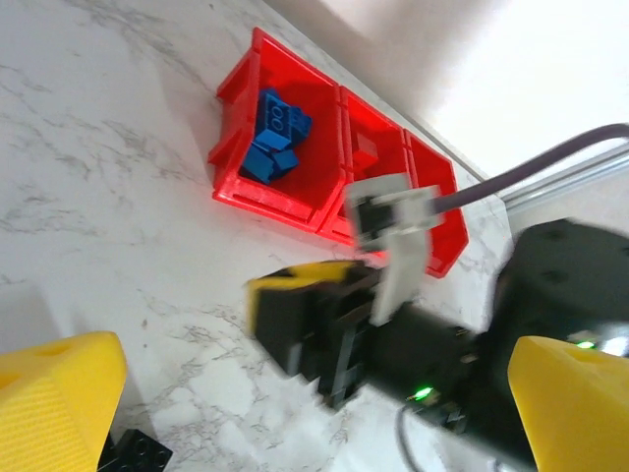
1. quick check: the blue brick near <285, 161> left or right of the tool tip
Left
2. Is the target, the blue lego near <258, 164>, left or right of where the fingers are?
Left
3. The blue brick near <285, 161>: how far in front of the fingers, along the direction the hand points, in inches? No need to be exact.
13 inches
